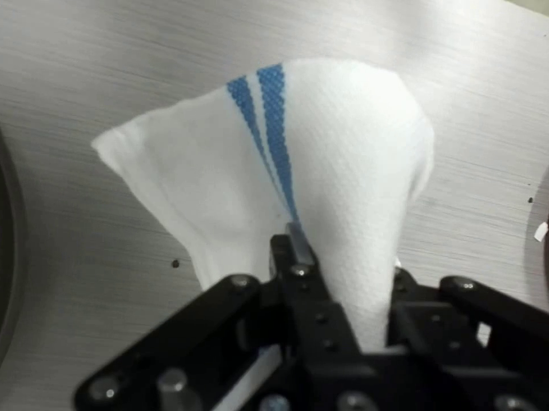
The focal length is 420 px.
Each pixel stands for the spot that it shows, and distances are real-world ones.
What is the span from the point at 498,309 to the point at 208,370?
0.077 metres

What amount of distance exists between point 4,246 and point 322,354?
244mm

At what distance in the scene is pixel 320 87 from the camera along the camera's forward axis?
0.450 ft

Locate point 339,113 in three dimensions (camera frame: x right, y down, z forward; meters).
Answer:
(0.020, -0.029, 0.135)

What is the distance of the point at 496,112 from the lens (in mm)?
364

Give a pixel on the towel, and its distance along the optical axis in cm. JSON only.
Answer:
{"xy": [350, 119], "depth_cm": 13.4}

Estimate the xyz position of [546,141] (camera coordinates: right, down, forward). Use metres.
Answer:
(0.233, -0.055, 0.381)

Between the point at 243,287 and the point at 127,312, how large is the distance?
202 mm

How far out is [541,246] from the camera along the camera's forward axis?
38.8cm

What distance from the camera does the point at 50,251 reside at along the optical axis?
0.268m

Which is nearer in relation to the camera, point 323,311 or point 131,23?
point 323,311

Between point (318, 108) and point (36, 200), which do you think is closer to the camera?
point (318, 108)

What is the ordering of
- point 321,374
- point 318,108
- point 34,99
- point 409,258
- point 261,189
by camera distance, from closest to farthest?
point 321,374 < point 318,108 < point 261,189 < point 34,99 < point 409,258

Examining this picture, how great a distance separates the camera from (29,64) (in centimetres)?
25.7

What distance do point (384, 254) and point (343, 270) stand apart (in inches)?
0.52

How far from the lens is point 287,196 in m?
0.148

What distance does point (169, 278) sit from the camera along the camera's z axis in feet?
0.963

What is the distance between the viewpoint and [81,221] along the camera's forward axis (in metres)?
0.273
